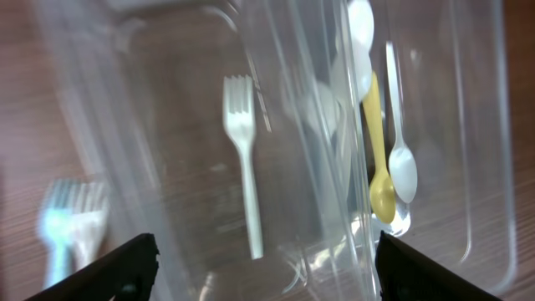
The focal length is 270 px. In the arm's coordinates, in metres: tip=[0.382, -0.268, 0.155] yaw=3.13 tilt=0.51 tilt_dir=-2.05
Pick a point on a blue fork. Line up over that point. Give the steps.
Blue fork: pixel (56, 210)
Where the gripper would land: (224, 185)
Error right in the picture ~ -0.133 m
Error up in the picture ~ -0.017 m
Picture right, in the arm's axes = (cos(yaw), sin(yaw)) = (cos(3.13), sin(3.13)) = (-1.000, 0.012)
Picture up, in the arm's axes = (-sin(yaw), cos(yaw)) = (-0.012, -1.000)
Move = error right * picture right + error up * picture up = -0.133 * (-1.000, 0.012) + (-0.017) * (-0.012, -1.000) = (0.133, 0.015) m
New position = tip + move = (0.382, -0.268) + (0.133, 0.015) = (0.515, -0.253) m
Length of the move = sqrt(0.133**2 + 0.015**2) = 0.134 m
Lined up before the move (within 0.02 m)? 0.134 >= 0.02, so no
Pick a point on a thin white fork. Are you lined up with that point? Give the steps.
Thin white fork: pixel (238, 104)
Where the gripper would land: (224, 185)
Error right in the picture ~ 0.013 m
Error up in the picture ~ 0.075 m
Picture right, in the arm's axes = (cos(yaw), sin(yaw)) = (cos(3.13), sin(3.13)) = (-1.000, 0.012)
Picture up, in the arm's axes = (-sin(yaw), cos(yaw)) = (-0.012, -1.000)
Move = error right * picture right + error up * picture up = 0.013 * (-1.000, 0.012) + 0.075 * (-0.012, -1.000) = (-0.014, -0.075) m
New position = tip + move = (0.382, -0.268) + (-0.014, -0.075) = (0.368, -0.343) m
Length of the move = sqrt((-0.014)**2 + (-0.075)**2) = 0.076 m
Lined up (within 0.02 m)? 0.076 >= 0.02, so no
